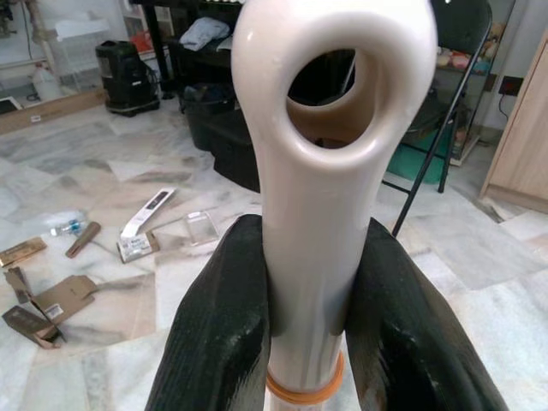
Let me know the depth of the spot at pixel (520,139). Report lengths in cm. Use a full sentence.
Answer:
The spot at pixel (520,139) lies at roughly 124.4 cm from the camera.
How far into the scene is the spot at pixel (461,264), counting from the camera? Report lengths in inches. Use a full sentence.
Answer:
From where the picture was taken, the spot at pixel (461,264) is about 44.7 in away.
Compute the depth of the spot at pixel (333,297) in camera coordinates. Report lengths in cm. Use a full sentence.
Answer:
The spot at pixel (333,297) is at a depth of 7.4 cm.
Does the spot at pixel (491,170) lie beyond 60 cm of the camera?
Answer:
Yes.
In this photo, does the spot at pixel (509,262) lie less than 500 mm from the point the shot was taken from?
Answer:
No.
